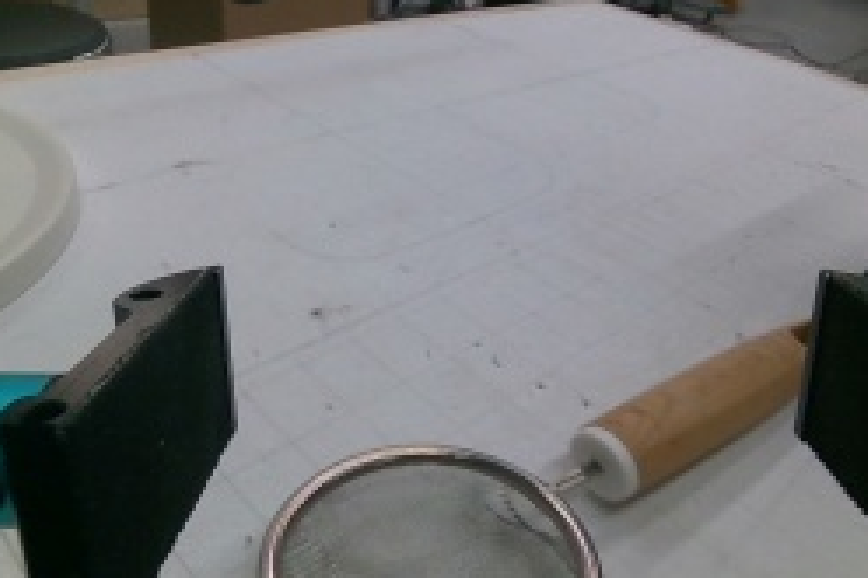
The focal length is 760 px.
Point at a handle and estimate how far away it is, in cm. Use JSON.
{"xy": [638, 446], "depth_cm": 19.2}
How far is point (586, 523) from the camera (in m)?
0.190
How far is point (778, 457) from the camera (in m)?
0.219
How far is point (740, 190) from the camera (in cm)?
37.6
